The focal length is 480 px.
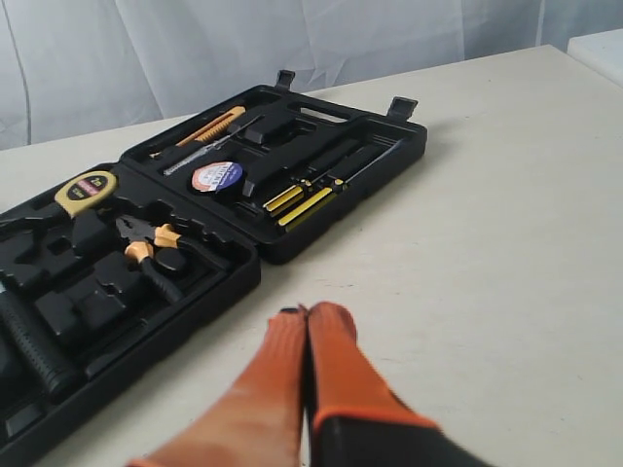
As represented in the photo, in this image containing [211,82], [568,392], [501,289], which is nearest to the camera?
[568,392]

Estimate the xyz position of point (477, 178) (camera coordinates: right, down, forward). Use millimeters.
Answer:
(153, -32, 439)

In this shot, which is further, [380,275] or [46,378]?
[380,275]

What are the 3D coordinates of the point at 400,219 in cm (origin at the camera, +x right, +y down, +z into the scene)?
(7.8, 0.5, 41.1)

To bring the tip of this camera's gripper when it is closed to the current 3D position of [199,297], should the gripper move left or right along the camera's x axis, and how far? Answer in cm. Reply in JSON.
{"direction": "left", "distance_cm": 7.7}

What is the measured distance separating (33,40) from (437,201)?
60.1 cm

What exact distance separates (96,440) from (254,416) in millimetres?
277

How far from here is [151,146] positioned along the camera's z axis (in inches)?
21.67

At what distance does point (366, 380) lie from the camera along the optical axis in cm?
8.2

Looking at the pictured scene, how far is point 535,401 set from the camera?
0.27 m

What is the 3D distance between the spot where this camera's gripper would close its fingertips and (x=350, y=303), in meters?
0.23

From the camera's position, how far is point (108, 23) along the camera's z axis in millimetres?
663

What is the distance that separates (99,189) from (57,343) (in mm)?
189

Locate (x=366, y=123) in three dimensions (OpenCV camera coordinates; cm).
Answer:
(6.0, -9.6, 51.2)

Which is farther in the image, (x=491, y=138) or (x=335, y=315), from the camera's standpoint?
(x=491, y=138)

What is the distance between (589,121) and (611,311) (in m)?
0.25

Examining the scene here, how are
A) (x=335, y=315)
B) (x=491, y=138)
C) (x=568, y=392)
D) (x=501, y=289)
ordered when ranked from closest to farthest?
(x=335, y=315) < (x=568, y=392) < (x=501, y=289) < (x=491, y=138)

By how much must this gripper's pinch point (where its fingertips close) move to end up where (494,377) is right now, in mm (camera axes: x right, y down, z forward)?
(108, 64, 162)

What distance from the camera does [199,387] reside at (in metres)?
0.31

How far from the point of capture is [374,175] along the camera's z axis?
436 millimetres

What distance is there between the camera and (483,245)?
1.209ft

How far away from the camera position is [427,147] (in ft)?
1.63

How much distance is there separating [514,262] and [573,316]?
57mm

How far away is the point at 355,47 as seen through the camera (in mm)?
714

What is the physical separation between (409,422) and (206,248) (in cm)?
33.2

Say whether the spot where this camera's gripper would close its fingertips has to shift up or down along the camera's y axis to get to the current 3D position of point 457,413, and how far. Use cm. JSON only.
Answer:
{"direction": "down", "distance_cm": 8.0}

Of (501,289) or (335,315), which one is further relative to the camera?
(501,289)
